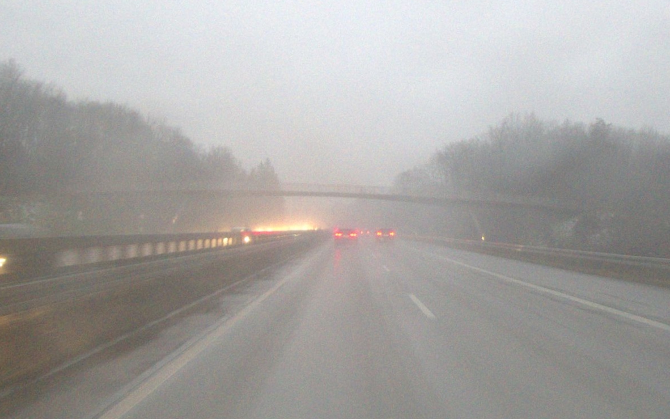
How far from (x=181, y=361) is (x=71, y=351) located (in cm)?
126

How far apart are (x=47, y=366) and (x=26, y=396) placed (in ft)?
3.61

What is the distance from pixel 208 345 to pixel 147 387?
9.72 feet

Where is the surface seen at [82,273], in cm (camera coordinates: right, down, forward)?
(-400, 96, 1466)

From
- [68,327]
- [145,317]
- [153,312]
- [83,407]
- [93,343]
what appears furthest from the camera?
[153,312]

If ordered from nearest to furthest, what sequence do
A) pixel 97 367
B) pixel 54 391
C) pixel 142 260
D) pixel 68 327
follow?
pixel 54 391 < pixel 97 367 < pixel 68 327 < pixel 142 260

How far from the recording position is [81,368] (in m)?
9.78

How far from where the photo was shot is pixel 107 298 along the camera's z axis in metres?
15.9

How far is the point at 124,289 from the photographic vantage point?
17.4 meters

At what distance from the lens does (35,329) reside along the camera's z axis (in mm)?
11474

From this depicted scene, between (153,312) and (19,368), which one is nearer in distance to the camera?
(19,368)

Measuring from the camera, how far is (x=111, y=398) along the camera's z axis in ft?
26.6

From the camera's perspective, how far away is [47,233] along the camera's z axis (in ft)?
63.6

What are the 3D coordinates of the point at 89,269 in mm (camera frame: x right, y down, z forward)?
(-3894, 909, 14712)

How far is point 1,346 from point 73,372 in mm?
1349

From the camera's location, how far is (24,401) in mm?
7826

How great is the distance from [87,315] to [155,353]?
2.45 m

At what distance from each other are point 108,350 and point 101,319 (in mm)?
1781

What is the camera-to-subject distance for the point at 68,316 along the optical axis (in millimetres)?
13355

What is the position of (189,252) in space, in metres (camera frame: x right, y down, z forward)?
(-3.80, 1.06, 24.03)

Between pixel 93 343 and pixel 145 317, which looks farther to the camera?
pixel 145 317

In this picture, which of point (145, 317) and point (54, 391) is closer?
point (54, 391)

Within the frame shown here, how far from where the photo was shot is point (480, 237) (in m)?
66.8
